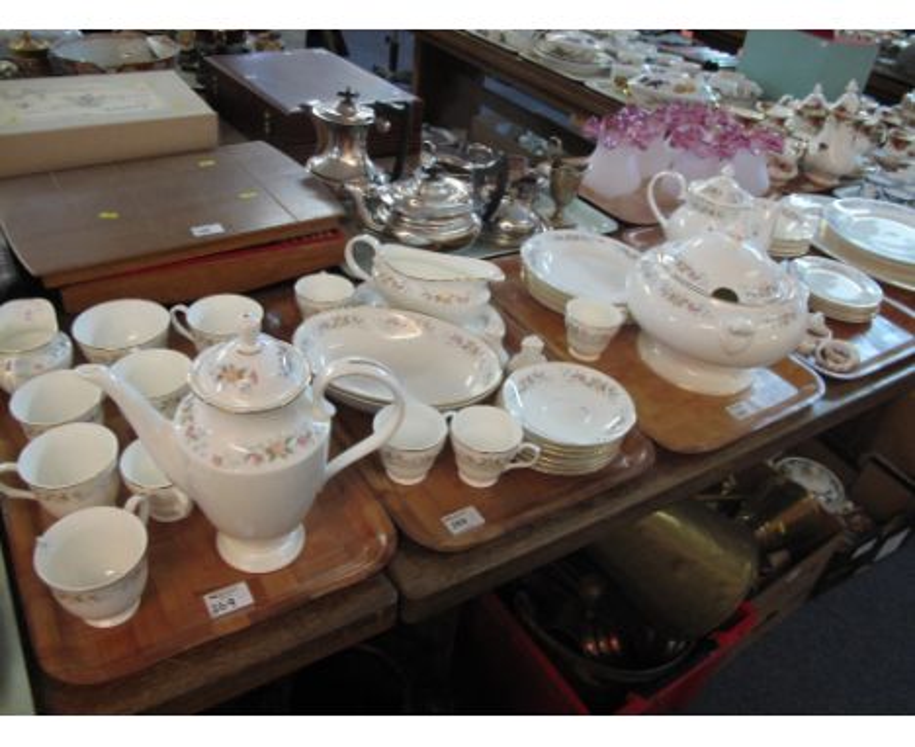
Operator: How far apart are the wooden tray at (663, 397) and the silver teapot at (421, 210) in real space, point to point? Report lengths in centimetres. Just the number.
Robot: 40
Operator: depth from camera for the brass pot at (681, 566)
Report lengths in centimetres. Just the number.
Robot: 141
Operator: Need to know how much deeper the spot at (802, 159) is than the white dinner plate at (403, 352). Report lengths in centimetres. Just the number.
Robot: 67
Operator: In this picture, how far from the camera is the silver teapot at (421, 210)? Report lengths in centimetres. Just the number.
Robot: 140
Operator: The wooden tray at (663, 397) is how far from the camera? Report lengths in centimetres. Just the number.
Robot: 126
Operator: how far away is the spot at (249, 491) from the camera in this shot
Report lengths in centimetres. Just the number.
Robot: 94
